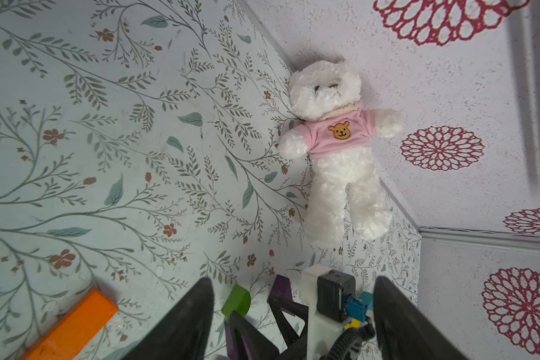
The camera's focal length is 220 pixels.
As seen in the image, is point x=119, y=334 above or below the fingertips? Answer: Point x=119, y=334 appears below the fingertips in the image.
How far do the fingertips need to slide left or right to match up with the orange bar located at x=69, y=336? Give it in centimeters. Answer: Roughly 19.4 cm left.
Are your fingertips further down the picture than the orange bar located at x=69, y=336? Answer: No.
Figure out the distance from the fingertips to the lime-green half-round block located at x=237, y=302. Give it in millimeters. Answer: 26 mm.
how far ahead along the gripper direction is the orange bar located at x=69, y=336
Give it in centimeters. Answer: 4.5 cm.
